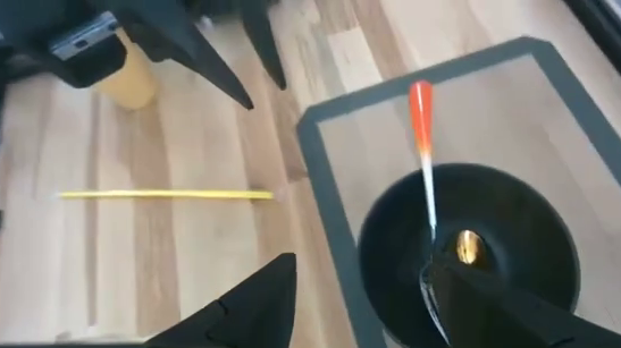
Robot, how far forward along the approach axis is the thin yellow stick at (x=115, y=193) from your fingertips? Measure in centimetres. ~29.8 centimetres
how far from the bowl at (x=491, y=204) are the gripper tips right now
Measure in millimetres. ~212 millimetres
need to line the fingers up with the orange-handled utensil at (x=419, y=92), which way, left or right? right
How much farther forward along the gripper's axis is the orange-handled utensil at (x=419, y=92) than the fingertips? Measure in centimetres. ~18.7 centimetres
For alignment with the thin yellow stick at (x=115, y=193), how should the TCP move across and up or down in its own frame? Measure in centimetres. left 25.5 centimetres / down 7.6 centimetres
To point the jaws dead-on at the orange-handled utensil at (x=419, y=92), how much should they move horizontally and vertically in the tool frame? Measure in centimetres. right 5.4 centimetres / up 3.9 centimetres
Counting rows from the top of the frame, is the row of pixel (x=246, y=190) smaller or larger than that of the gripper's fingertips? smaller
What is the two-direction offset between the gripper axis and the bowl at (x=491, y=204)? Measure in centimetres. right 11.4 centimetres / down 4.3 centimetres
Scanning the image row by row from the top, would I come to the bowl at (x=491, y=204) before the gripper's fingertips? yes
